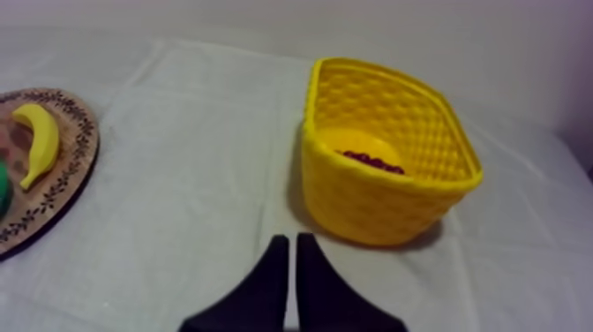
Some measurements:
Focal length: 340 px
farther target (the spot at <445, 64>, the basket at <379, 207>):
spot at <445, 64>
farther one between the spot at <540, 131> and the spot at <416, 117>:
spot at <540, 131>
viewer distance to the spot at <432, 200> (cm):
28.6
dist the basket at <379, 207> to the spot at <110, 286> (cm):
24.4
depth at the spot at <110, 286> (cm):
24.6
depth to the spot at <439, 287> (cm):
31.6
